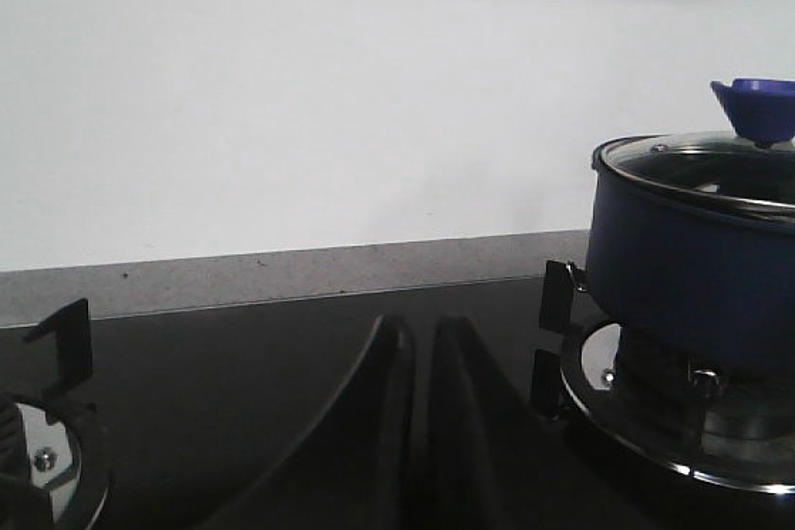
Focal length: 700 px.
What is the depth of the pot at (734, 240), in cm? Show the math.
Physical size: about 14.3 cm
Edge pixels: (732, 85), (732, 371)
Size in the image = 371 - 85 = 286 px
Depth = focal length * physical size / size in the image = 700 * 14.3 / 286 = 35.0 cm
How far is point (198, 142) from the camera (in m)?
0.560
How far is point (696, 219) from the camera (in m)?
0.336
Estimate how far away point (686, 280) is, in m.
0.347
